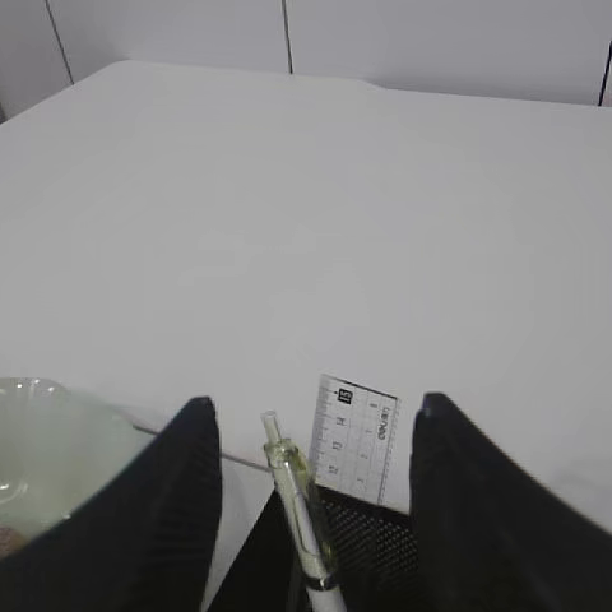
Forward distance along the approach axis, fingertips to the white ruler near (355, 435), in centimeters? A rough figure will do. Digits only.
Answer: 8
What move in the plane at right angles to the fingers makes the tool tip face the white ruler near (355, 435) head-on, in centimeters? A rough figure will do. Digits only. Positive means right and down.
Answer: [+2, +7]
